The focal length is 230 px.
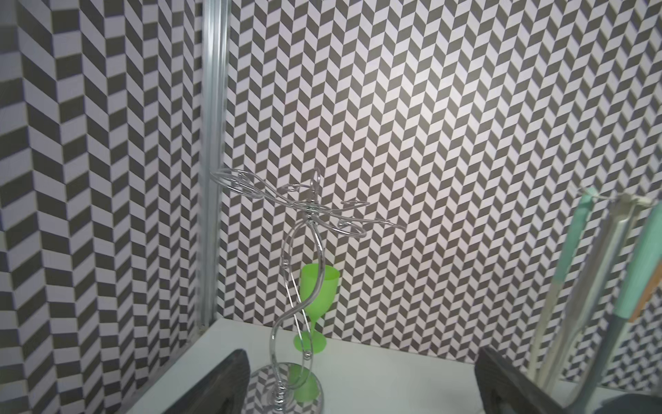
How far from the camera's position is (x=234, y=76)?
46.1cm

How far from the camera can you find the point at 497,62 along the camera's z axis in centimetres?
45.3

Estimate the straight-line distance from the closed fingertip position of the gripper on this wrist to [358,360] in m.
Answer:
0.48

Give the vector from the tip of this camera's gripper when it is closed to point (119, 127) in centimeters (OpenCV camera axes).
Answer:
(-30.1, -16.6, 20.5)

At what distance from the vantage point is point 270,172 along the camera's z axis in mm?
516

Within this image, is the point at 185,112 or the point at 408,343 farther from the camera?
the point at 408,343

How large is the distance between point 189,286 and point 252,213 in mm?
202

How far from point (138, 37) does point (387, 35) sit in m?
0.40

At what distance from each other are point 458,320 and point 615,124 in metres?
0.51

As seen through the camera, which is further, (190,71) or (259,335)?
(259,335)

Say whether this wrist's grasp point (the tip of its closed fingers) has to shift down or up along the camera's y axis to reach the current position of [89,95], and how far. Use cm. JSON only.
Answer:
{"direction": "up", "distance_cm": 18.5}

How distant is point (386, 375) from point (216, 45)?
0.69m

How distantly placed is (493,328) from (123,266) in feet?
2.45

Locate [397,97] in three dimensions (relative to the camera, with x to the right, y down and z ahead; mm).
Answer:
(98, -237, 473)

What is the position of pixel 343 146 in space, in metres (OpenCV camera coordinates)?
(-0.014, -0.151, 0.500)

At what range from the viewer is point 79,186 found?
0.27 m

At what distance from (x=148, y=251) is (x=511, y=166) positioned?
70.1 centimetres

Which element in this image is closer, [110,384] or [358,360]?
[110,384]

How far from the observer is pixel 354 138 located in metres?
0.49

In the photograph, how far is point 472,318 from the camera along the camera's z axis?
0.56m

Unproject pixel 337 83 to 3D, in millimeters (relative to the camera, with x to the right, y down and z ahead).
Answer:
(-25, -264, 471)

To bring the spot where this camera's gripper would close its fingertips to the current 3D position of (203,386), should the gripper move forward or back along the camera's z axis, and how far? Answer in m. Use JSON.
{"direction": "back", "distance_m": 0.024}

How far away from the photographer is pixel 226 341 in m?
0.49

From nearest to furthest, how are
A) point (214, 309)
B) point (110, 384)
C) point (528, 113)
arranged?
1. point (110, 384)
2. point (528, 113)
3. point (214, 309)

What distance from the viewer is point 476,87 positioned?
0.46 m

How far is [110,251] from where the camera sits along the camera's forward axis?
1.037ft

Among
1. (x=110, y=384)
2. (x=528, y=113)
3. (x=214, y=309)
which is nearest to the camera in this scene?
(x=110, y=384)
